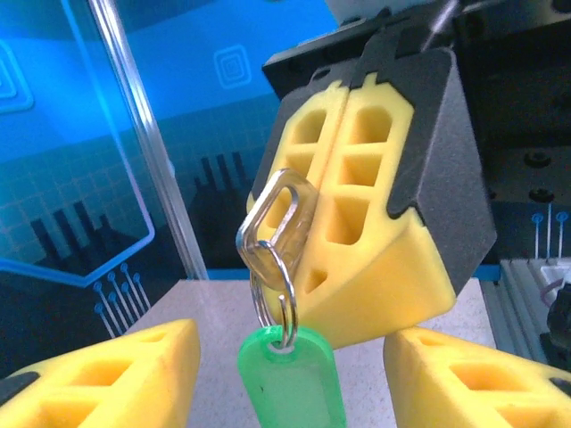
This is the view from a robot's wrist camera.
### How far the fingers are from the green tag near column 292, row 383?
13 millimeters.

